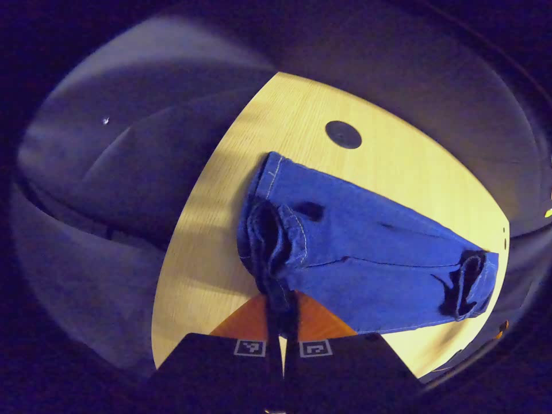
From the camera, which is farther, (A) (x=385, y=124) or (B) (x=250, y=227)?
(A) (x=385, y=124)

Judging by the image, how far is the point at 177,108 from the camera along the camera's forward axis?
0.257 meters

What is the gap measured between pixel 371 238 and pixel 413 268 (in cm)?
8.4

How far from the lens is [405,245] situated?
18.0cm

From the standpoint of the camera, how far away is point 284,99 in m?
0.245

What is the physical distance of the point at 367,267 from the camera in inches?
6.67

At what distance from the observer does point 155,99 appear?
20.7 cm

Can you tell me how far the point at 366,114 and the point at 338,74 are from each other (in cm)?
9.5

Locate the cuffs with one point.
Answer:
(273, 236)

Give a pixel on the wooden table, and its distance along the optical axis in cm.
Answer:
[290, 115], 23.4 cm

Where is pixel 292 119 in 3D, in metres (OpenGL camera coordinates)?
(0.022, 0.139, -0.232)

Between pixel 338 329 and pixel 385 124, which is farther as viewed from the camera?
pixel 385 124

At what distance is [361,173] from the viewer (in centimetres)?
21.3

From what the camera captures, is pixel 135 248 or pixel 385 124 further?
pixel 135 248

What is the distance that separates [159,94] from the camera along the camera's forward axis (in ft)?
0.666

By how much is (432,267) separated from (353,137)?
0.792 feet

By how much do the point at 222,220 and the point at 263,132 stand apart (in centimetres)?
13.6

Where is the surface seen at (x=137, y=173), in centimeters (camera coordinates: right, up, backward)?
(-28.6, 7.9, -29.4)

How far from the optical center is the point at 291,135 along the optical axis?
0.728 ft
